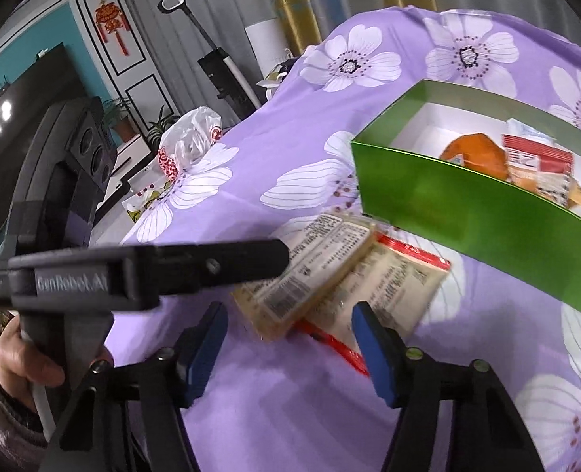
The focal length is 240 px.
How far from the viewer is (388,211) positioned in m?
0.177

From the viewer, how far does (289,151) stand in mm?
304

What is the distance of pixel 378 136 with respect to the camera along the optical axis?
0.176m

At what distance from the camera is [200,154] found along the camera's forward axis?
0.712 metres

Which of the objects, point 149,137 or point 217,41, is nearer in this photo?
point 217,41

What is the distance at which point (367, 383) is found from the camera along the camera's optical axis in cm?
11.2

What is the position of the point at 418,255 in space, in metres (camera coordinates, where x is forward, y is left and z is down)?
(0.153, -0.089, 0.013)

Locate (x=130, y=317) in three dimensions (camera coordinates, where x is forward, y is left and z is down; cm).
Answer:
(19.4, 16.1, 8.0)

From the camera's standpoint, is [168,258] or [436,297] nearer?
[168,258]

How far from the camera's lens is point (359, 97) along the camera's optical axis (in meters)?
0.378

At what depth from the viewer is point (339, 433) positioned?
0.096m

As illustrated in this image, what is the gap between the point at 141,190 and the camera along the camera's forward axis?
0.755 m

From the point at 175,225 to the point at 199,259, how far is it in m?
0.220

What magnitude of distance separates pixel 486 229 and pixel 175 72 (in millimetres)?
2278

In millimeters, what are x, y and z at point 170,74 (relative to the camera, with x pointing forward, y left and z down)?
(1603, 1060, -1437)

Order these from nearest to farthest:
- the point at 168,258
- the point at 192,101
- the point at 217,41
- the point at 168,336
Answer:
the point at 168,258, the point at 168,336, the point at 217,41, the point at 192,101

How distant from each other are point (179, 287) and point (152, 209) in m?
0.315

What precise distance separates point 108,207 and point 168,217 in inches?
73.70

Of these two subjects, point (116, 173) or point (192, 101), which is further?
point (192, 101)

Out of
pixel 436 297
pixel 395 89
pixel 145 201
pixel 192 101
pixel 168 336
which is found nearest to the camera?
pixel 436 297

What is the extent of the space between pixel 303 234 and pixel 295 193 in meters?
0.078

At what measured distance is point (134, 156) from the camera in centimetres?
163.9

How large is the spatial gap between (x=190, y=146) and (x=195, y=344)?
0.746 m
